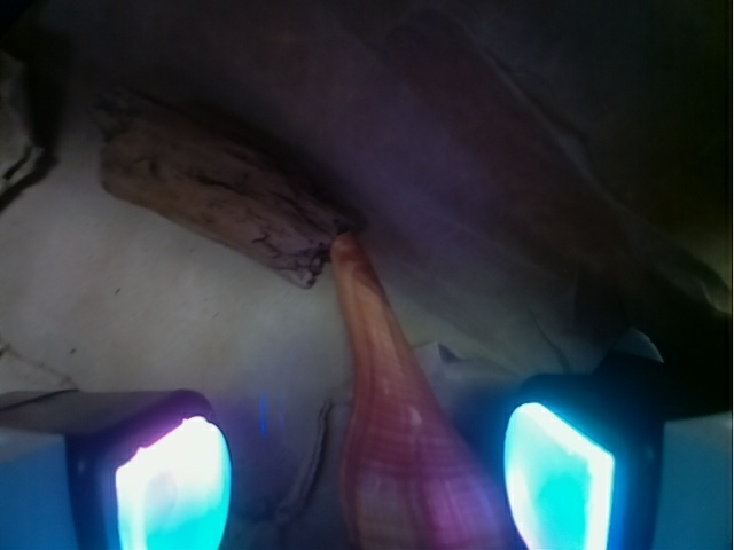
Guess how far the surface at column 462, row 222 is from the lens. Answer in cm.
8.9 centimetres
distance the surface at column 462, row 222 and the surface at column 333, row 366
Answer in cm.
4.5 centimetres
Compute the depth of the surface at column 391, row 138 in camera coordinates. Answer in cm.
8.7 centimetres
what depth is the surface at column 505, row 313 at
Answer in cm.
9.0 centimetres
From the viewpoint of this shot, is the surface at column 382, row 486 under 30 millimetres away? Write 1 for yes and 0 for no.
0
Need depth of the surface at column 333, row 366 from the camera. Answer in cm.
8.8 centimetres
